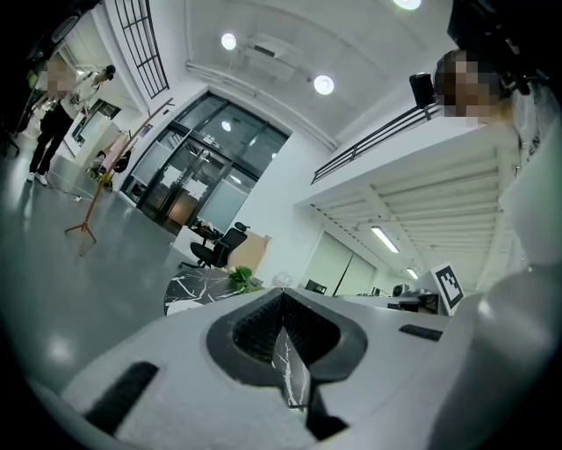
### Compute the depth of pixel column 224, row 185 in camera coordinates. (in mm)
3447 mm

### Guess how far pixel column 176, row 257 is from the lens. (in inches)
81.3 in

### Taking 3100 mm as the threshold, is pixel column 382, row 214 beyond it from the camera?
nope

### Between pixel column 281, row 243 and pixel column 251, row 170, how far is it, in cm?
224.5 cm

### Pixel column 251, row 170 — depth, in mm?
3638 mm

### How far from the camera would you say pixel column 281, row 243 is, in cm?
351.1 cm

